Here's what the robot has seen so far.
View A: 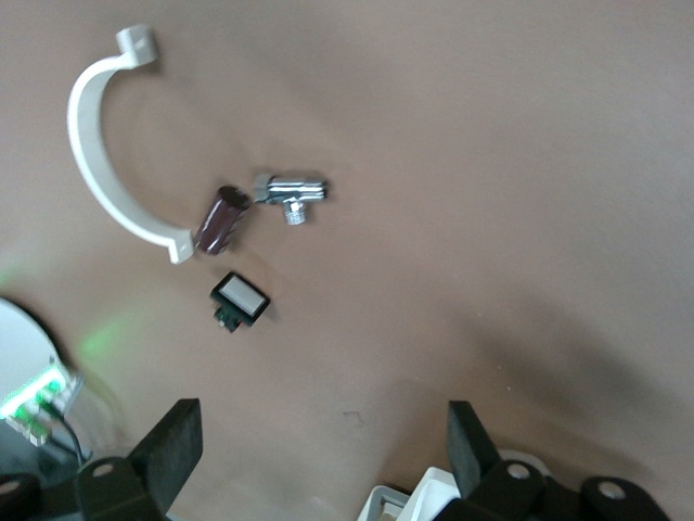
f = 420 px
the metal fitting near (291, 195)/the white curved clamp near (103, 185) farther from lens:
white curved clamp
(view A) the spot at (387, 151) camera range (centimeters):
31
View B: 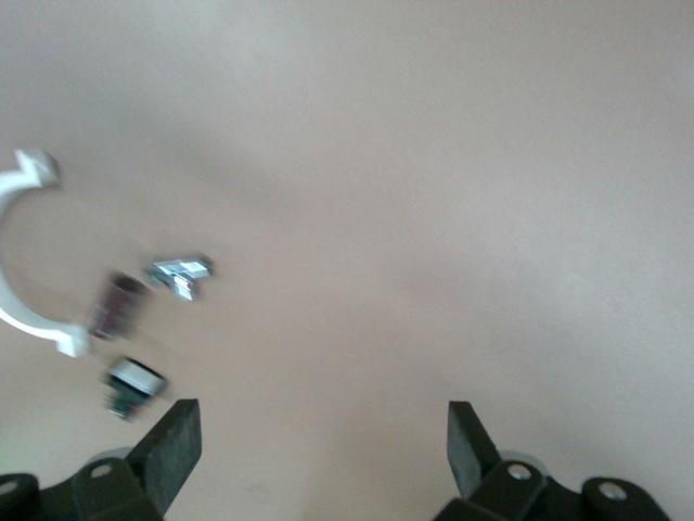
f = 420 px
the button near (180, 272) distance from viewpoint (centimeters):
40
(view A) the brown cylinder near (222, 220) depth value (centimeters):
36
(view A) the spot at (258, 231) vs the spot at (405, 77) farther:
spot at (258, 231)
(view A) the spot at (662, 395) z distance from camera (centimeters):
34
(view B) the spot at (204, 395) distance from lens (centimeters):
45
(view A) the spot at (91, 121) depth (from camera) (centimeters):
37
